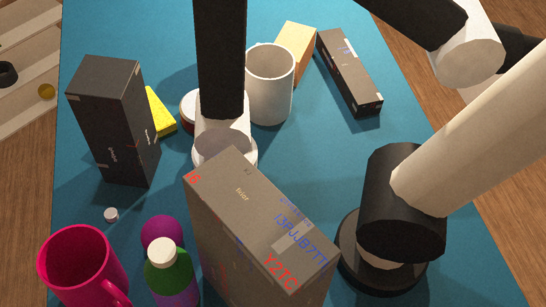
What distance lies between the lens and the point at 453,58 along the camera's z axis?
1.741 ft

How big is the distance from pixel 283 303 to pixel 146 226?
0.281m

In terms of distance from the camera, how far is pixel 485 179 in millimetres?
433

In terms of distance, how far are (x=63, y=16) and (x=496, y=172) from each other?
0.870 metres

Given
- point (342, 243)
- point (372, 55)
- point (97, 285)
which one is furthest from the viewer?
point (372, 55)

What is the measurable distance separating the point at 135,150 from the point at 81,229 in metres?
0.129

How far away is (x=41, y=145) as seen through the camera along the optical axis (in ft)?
6.194

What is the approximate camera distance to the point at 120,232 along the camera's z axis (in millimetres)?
679

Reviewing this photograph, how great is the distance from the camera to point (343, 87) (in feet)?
2.747

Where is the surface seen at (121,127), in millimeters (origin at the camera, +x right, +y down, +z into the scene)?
(-194, -33, 608)

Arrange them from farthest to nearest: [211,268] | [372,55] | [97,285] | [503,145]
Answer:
[372,55]
[211,268]
[97,285]
[503,145]

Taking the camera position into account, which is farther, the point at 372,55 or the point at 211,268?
the point at 372,55

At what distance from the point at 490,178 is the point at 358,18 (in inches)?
24.95

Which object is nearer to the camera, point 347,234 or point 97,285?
point 97,285

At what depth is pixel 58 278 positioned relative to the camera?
591 millimetres

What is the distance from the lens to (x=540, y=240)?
67.57 inches

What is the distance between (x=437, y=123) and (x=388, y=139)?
1339 mm

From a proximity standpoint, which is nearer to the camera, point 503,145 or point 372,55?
point 503,145

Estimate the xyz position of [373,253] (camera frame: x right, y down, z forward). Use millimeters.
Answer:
(118, 118, 561)

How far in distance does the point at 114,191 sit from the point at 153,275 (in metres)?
0.243

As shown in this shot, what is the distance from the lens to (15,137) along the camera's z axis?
1.907m

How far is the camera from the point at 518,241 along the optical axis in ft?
5.611

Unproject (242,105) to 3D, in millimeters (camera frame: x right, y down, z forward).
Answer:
(-41, -64, 634)
